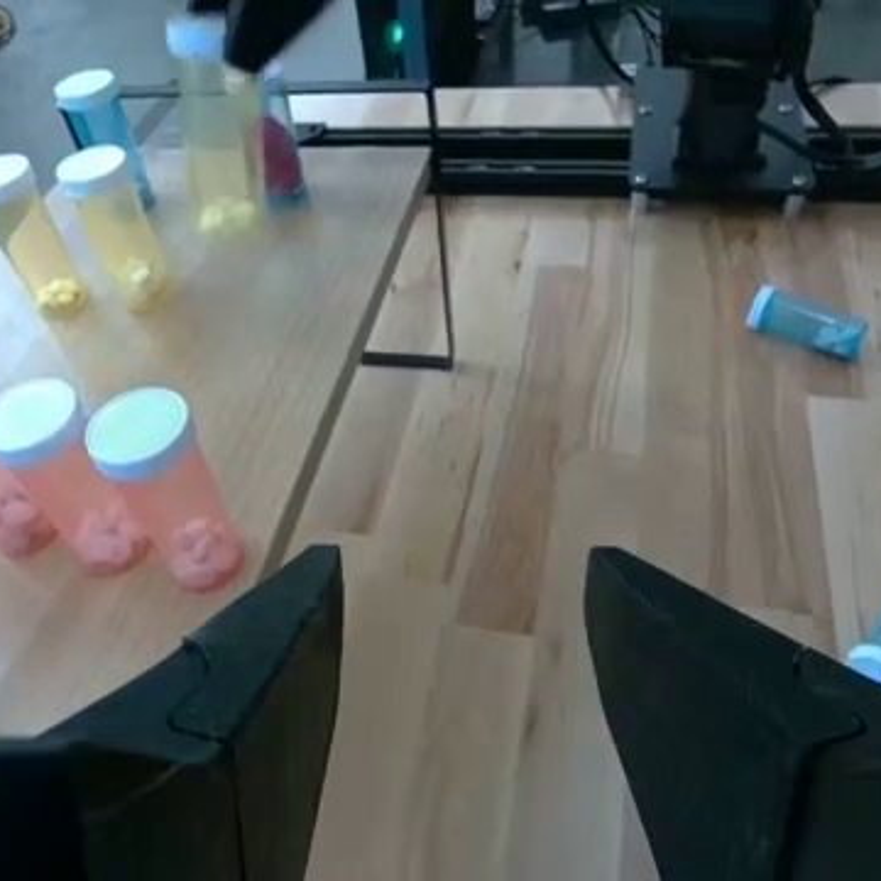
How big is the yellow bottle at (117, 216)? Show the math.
Real size ≈ 6.4 cm
Opposite edges: (83, 149), (160, 302)
Size in pixels = sqrt((160 - 83)^2 + (302 - 149)^2) = 171 px
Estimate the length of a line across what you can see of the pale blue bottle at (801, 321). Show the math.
Real size ≈ 6.5 cm
Opposite edges: (752, 303), (862, 344)
Size in pixels = sqrt((862 - 752)^2 + (344 - 303)^2) = 117 px
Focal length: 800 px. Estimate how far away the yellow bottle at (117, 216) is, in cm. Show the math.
Depth = focal length * real size / size in pixels = 800 * 6.4 / 171 = 29.9 cm
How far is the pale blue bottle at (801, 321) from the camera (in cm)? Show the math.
Depth = focal length * real size / size in pixels = 800 * 6.5 / 117 = 44.4 cm
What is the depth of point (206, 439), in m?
0.275
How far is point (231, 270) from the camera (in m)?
0.343
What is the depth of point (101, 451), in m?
0.191
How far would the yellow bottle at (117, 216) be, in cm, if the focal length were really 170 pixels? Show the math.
Depth = focal length * real size / size in pixels = 170 * 6.4 / 171 = 6.4 cm
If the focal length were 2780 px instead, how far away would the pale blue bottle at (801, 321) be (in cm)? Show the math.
Depth = focal length * real size / size in pixels = 2780 * 6.5 / 117 = 154.4 cm
